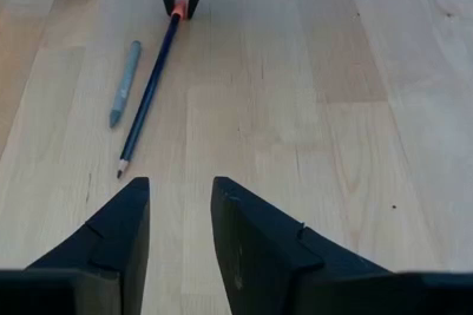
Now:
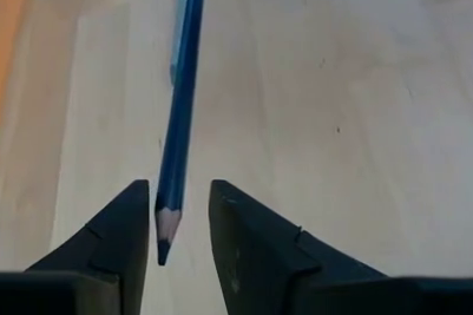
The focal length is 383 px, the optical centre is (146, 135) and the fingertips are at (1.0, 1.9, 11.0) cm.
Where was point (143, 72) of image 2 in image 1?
[86, 113]
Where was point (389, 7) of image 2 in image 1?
[294, 98]
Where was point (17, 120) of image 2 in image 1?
out of view
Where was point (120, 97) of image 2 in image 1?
[62, 131]
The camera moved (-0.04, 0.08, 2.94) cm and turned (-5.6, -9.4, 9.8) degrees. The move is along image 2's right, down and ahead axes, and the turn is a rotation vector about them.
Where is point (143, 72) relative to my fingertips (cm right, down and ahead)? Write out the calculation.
Same point in image 1: (86, 113)
Lens distortion: small
Without the rotation = (86, 113) rotated by (5.6, 9.4, -9.8) degrees = (143, 81)
Parallax in y = 81 − 72 = 9 px, too small to triangulate
Estimated depth ≈ 27.7 cm
Right of the camera = (x − centre x) × depth / focal length = (143 − 146) × 27.7 / 383 = -0.2 cm
Down from the camera = (y − centre y) × depth / focal length = (72 − 135) × 27.7 / 383 = -4.6 cm
From the fingertips = (right, down, depth) − fingertips = (-0.2, -4.6, 27.7) − (1.0, 1.9, 11.0) = (-1.2, -6.5, 16.7) cm
Would the fingertips close on that exact spot? no
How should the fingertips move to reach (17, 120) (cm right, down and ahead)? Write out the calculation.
Same point in image 1: out of view, so can't triangulate
Estimated depth ≈ 30.5 cm
Right of the camera = (x − centre x) × depth / focal length = (17 − 146) × 30.5 / 383 = -10.3 cm
Down from the camera = (y − centre y) × depth / focal length = (120 − 135) × 30.5 / 383 = -1.2 cm
From the fingertips = (right, down, depth) − fingertips = (-10.3, -1.2, 30.5) − (1.0, 1.9, 11.0) = (-11.3, -3.1, 19.5) cm
Would the fingertips close on that exact spot? no
